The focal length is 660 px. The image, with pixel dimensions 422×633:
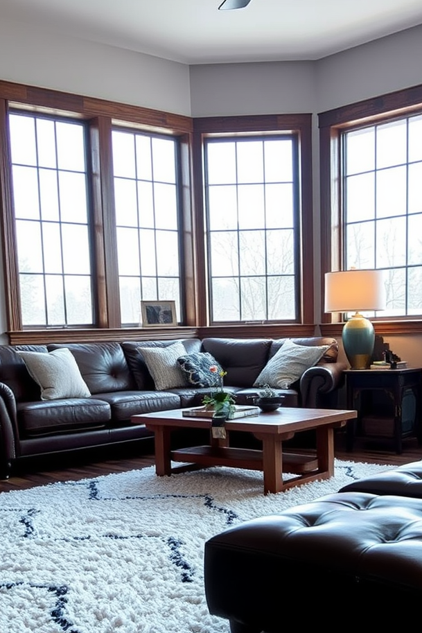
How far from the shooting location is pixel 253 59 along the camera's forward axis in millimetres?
6098

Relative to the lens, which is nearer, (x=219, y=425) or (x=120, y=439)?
(x=219, y=425)

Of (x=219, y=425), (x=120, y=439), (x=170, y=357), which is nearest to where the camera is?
(x=219, y=425)

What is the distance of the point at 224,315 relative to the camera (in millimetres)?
6248

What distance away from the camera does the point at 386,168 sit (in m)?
5.77

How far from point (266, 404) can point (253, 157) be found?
312cm

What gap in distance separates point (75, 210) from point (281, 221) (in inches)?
72.7

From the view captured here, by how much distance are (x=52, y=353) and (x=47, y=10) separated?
2.47 metres

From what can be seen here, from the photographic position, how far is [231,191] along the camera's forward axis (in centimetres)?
626

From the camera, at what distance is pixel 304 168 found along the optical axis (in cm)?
610

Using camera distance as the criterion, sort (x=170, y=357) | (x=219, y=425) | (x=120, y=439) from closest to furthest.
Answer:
(x=219, y=425)
(x=120, y=439)
(x=170, y=357)

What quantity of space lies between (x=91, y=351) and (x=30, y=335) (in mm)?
496

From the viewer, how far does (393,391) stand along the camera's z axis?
15.6 feet

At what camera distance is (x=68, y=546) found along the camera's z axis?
2.57 m

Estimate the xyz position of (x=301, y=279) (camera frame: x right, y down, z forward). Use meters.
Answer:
(0.82, -0.33, 6.06)

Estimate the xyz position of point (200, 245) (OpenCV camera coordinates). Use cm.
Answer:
(-10, -64, 623)

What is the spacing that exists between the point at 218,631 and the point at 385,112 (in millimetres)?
4888

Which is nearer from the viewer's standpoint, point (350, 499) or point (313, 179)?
point (350, 499)

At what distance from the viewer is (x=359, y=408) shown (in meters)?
5.00

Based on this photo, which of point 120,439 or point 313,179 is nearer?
point 120,439

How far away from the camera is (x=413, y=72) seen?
5.50 m

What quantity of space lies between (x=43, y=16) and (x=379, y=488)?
14.6 ft

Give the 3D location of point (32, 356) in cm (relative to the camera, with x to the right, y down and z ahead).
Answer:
(-125, 29, 465)
